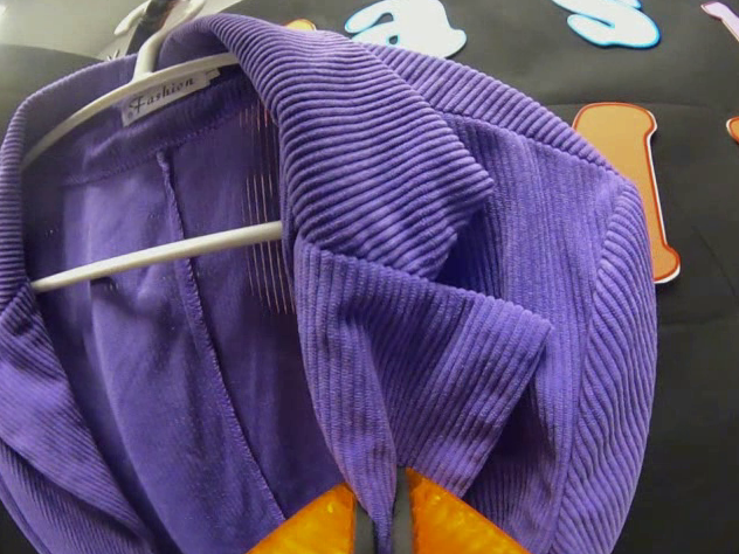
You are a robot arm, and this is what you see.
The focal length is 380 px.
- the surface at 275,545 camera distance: 7.2 centimetres
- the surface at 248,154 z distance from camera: 14.2 centimetres
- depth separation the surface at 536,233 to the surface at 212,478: 4.2 centimetres
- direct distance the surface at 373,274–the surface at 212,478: 15.5 centimetres
